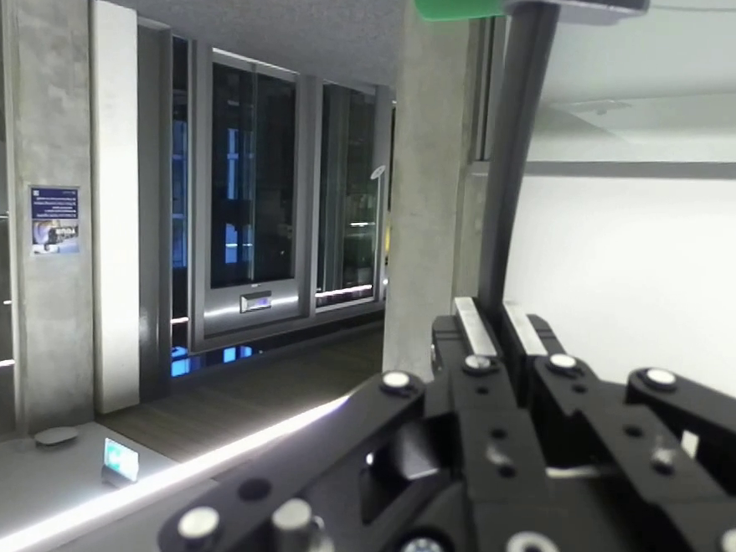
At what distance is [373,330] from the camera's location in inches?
283.46

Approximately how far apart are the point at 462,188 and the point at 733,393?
103.4cm

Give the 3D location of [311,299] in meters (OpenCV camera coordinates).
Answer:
(-0.631, 0.265, 6.490)

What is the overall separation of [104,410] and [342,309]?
128.83 inches

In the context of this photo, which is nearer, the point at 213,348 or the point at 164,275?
the point at 164,275

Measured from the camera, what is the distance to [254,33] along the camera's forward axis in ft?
14.498

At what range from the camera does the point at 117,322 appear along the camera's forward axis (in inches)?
163.15

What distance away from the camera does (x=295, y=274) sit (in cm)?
632.6

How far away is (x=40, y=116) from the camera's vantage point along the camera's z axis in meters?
3.578

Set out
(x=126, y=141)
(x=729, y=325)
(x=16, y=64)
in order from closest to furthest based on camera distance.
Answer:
(x=729, y=325) < (x=16, y=64) < (x=126, y=141)

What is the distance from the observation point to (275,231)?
613.1cm

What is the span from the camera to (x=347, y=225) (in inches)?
272.46

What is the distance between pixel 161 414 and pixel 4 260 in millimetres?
1516

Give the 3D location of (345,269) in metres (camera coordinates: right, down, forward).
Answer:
(-0.274, -0.082, 7.016)

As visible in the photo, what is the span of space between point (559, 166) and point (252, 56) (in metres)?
4.199

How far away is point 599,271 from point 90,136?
133.49 inches

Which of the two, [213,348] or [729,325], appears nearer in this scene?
[729,325]

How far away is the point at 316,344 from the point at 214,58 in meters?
3.113

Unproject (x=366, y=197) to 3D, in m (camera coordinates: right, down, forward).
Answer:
(-0.018, -0.979, 7.105)

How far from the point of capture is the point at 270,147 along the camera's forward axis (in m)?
5.934

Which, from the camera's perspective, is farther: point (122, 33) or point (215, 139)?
point (215, 139)

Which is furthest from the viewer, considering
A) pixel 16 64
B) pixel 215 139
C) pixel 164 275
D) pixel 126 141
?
pixel 215 139

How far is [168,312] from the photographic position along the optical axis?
15.494 ft
